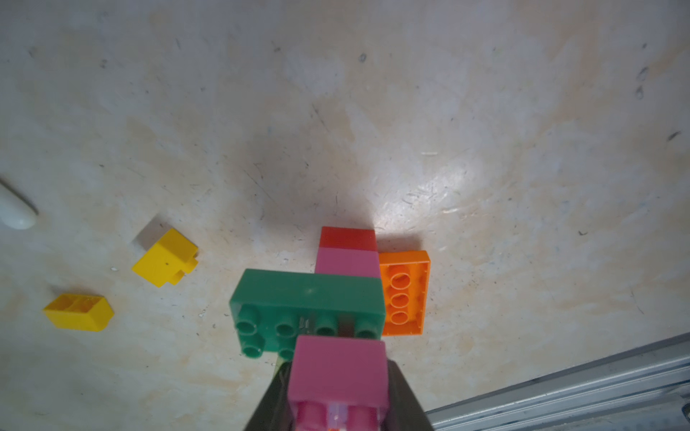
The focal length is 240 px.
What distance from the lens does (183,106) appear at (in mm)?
112

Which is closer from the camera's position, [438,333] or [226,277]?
[226,277]

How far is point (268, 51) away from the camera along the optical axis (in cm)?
10.0

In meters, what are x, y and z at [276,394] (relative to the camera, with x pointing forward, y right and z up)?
(0.074, -0.020, -0.047)

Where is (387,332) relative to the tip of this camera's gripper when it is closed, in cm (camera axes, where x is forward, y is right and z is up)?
(7.6, 3.3, -1.7)

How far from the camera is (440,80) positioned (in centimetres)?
10.3

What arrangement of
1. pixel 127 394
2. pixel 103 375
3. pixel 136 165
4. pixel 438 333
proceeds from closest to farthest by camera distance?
pixel 136 165
pixel 438 333
pixel 103 375
pixel 127 394

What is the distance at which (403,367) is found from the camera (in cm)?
22.3

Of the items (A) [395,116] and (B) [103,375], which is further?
(B) [103,375]

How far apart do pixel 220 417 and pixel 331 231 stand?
0.989ft

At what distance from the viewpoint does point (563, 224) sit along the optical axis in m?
0.137

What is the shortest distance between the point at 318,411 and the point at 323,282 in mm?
39

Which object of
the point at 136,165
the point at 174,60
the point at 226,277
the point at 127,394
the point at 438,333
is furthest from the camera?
the point at 127,394

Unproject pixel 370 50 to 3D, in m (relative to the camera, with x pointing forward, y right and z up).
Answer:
(0.098, 0.012, 0.067)

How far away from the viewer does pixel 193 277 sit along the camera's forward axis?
0.561 feet

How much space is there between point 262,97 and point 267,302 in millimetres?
83

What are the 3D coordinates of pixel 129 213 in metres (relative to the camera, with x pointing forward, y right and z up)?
(0.145, -0.126, 0.009)

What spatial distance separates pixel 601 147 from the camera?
114mm

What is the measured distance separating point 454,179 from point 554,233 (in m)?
0.072

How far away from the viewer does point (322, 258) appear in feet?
0.374

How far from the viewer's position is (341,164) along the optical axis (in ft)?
0.407

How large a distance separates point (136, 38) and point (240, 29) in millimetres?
44

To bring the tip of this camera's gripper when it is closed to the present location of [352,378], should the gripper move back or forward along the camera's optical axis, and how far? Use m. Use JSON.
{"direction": "back", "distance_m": 0.023}

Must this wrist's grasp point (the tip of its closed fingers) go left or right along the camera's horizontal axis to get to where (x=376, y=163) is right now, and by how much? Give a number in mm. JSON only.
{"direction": "right", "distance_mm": 18}

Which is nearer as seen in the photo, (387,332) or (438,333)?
(387,332)

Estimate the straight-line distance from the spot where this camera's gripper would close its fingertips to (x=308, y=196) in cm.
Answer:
8.0

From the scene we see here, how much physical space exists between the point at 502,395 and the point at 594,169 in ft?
0.759
